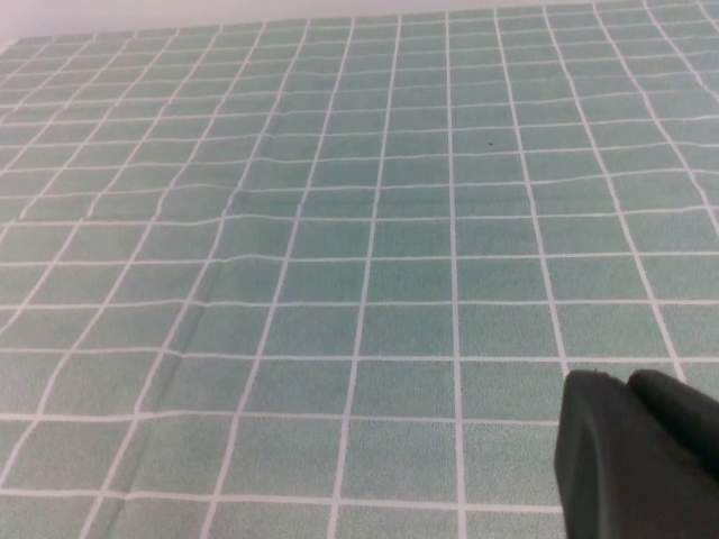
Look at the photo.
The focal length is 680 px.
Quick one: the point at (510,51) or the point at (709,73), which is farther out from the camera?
The point at (510,51)
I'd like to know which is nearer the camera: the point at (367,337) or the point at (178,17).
The point at (367,337)
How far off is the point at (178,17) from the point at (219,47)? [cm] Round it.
9cm
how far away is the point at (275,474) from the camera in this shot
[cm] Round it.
26cm
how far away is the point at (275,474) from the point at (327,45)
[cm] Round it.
46cm
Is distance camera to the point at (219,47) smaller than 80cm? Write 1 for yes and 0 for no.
1
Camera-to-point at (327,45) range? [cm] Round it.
62cm
